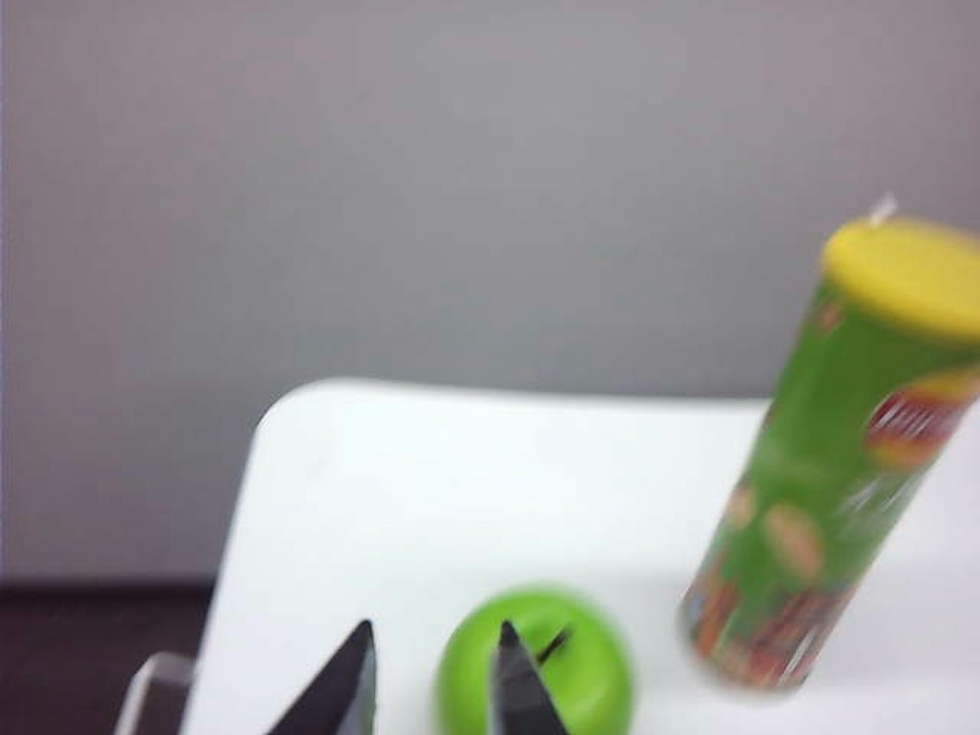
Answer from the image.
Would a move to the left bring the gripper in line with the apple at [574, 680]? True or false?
False.
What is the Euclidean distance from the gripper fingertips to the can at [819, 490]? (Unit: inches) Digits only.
8.4
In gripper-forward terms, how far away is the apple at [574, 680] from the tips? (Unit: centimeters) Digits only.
10.1
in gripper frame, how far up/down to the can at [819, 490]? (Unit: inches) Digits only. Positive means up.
-3.5
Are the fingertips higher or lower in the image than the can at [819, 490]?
Lower.
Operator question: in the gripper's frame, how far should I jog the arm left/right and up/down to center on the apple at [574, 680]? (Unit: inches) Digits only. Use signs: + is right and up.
1.3, -5.5
